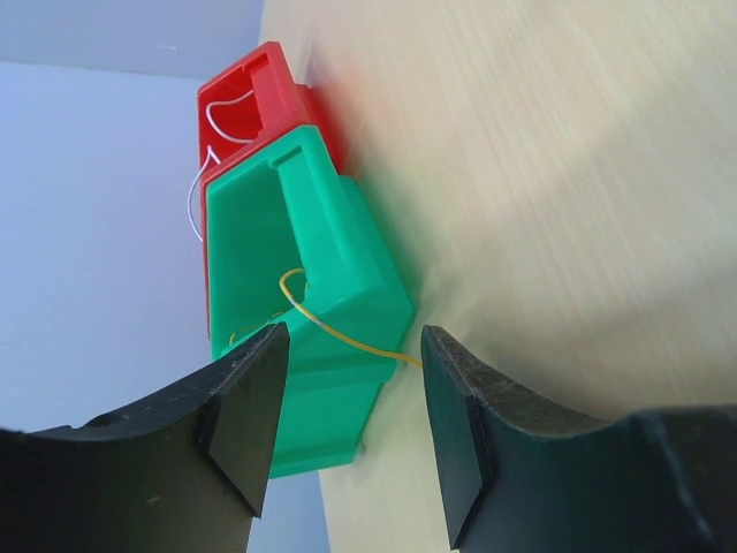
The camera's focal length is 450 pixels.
[request] Along the viewing direction, how far away is the small green bin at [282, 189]? Answer in a sentence.
[reply] The small green bin lies at roughly 8.4in from the camera.
[request] Does the extended centerline of the gripper come within 0.8in of the small green bin?
[reply] Nope.
